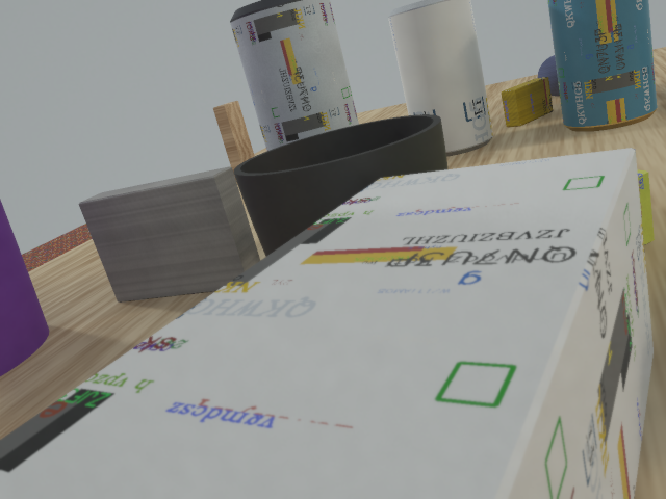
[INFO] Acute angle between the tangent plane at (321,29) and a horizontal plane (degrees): 90
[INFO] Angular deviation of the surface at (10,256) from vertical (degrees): 3
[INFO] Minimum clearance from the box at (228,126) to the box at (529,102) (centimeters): 26.6
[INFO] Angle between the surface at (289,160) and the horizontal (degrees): 88
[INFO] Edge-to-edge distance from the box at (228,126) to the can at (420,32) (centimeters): 19.5
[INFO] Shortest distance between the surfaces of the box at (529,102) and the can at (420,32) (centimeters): 3.3
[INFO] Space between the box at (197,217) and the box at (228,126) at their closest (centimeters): 28.8
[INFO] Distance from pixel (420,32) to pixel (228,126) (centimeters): 23.7
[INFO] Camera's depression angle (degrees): 18
